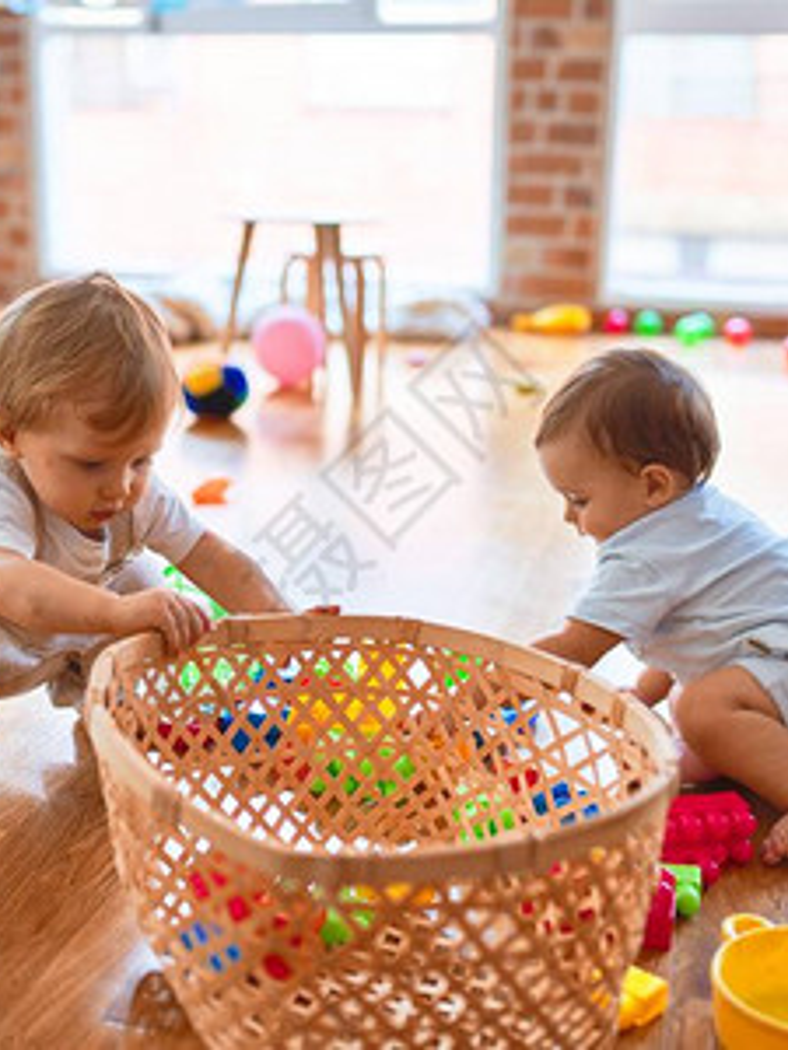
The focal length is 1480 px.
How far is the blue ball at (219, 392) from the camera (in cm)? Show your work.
Edges: (182, 391), (250, 391)
True size ~ 14.0 cm
Size in pixels = 250 - 182 = 68 px
Depth = focal length * true size / size in pixels = 1480 * 14.0 / 68 = 304.7 cm
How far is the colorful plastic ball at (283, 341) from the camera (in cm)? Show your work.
Edges: (287, 304), (288, 389)
True size ~ 19.6 cm
Size in pixels = sqrt((288 - 287)**2 + (389 - 304)**2) = 85 px
Depth = focal length * true size / size in pixels = 1480 * 19.6 / 85 = 341.3 cm
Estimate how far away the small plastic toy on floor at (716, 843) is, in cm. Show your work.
Edges: (663, 838), (756, 837)
True size ~ 7.8 cm
Size in pixels = sqrt((756 - 663)**2 + (838 - 837)**2) = 93 px
Depth = focal length * true size / size in pixels = 1480 * 7.8 / 93 = 124.1 cm
